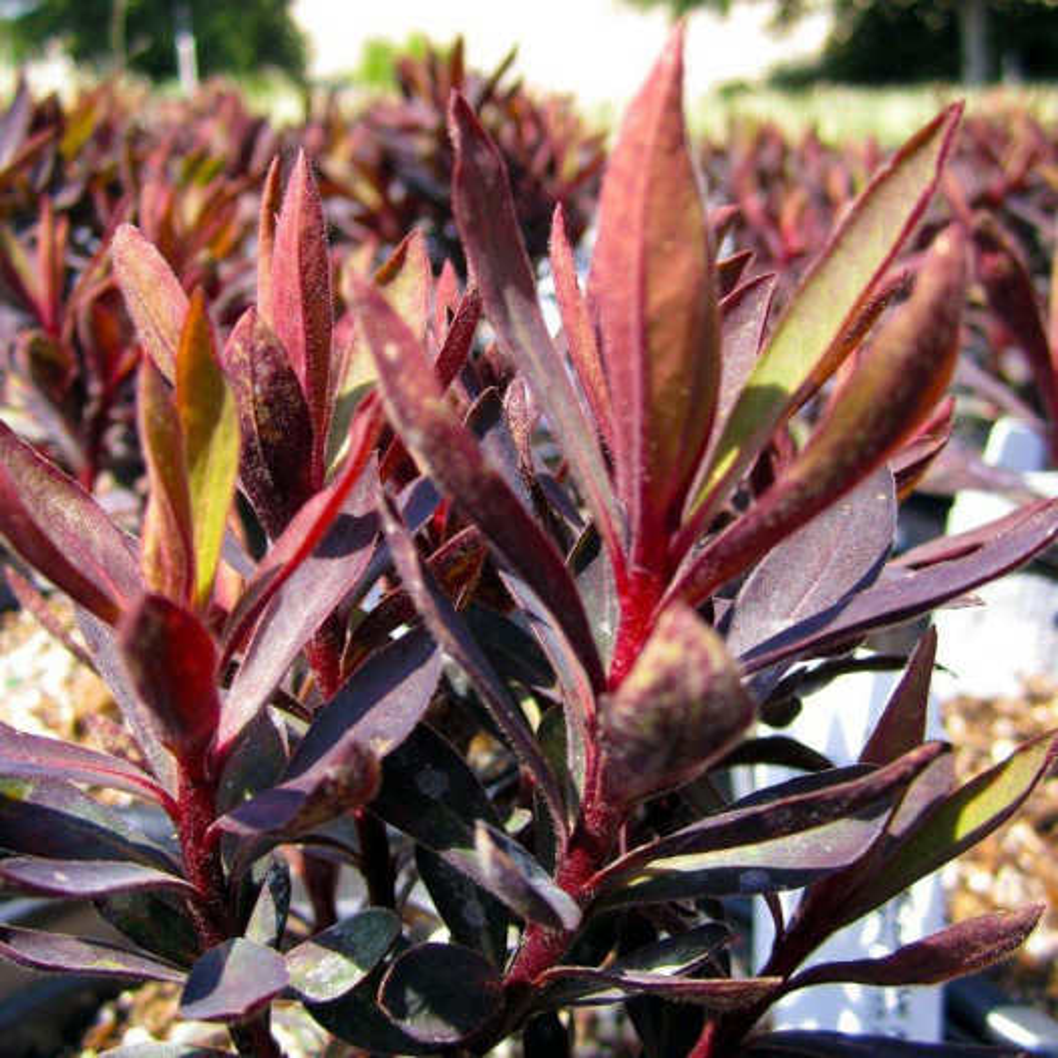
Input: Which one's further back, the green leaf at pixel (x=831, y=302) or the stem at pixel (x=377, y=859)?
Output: The stem
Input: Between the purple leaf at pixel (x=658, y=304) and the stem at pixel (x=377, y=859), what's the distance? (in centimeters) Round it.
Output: 10 cm
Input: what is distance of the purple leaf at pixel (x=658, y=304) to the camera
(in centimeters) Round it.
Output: 15 cm
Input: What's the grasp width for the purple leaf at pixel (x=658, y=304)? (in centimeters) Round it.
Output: 1 cm
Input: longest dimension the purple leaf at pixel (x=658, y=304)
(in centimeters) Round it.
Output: 5 cm
